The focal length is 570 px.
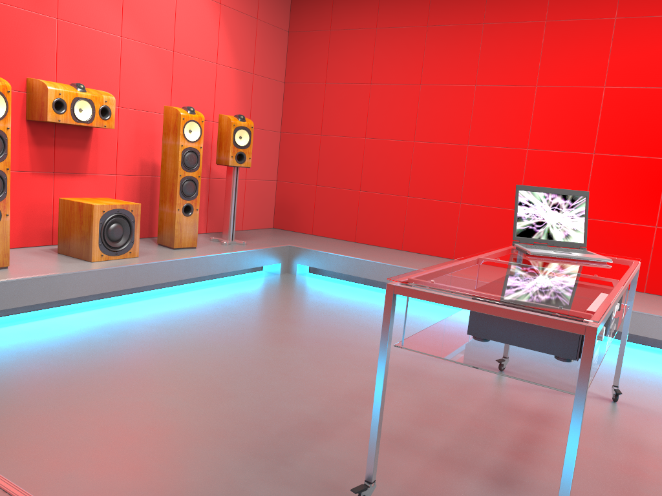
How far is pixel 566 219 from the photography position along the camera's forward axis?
2.64 m

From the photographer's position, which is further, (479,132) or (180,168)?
(479,132)

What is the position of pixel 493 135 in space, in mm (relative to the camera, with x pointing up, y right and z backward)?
(937, 1358, -4790)

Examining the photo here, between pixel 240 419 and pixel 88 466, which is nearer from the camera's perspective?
pixel 88 466

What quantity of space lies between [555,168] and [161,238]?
10.2ft

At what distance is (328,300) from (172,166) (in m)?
1.50

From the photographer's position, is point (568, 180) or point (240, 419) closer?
point (240, 419)

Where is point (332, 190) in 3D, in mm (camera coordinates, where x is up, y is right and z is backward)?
(570, 16, -5651)

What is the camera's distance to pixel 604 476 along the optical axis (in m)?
2.01

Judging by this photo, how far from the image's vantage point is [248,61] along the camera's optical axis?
534 cm

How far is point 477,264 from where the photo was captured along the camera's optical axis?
2.02m

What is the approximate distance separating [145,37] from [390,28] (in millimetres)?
2169

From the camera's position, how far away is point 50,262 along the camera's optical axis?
135 inches

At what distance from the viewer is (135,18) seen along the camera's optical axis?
423 centimetres

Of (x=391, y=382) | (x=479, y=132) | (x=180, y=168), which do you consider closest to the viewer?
(x=391, y=382)

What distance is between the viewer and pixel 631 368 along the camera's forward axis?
3.26 meters

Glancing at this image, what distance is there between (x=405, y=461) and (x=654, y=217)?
10.6 feet

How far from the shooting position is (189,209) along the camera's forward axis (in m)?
4.30

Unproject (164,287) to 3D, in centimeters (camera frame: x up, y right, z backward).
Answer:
(-28, -119, -410)

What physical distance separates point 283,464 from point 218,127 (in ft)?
11.1

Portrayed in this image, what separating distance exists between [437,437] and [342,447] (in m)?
0.39

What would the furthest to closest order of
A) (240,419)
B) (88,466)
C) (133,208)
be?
(133,208)
(240,419)
(88,466)

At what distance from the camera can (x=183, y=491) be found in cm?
169
